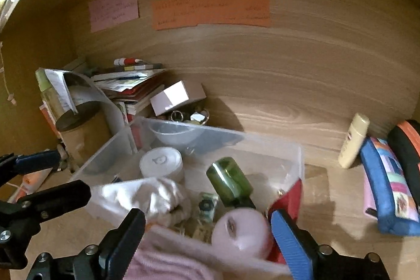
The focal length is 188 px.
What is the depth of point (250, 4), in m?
0.20
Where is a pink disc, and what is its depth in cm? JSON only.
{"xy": [241, 230], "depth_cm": 16.0}
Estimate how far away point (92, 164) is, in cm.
21.6
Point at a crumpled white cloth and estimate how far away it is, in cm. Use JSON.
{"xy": [149, 197], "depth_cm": 18.6}
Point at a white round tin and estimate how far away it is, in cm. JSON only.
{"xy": [162, 163], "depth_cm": 26.1}
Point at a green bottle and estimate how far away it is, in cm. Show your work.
Position in the image: (230, 180)
Edge pixels: (218, 195), (246, 178)
Size in pixels = sqrt((246 - 218)^2 + (195 - 178)^2) = 33 px
Real size: about 4.0 cm
Depth = focal length * real size / size in pixels = 188 * 4.0 / 33 = 22.8 cm
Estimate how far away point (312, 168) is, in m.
0.28
